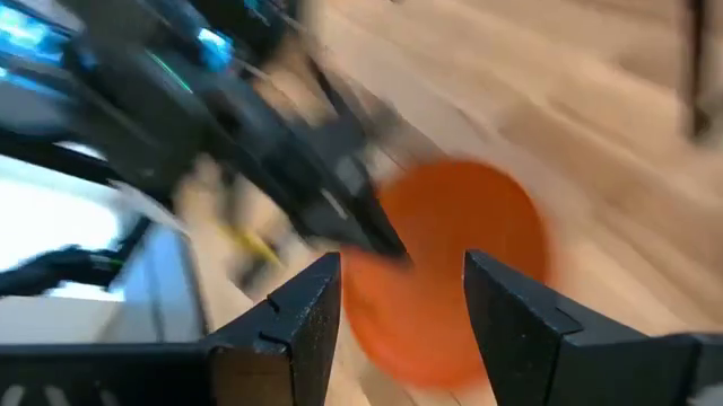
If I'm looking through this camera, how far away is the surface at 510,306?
3.0 in
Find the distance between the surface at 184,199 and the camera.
28.2 in
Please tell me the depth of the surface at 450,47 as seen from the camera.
16.2 in
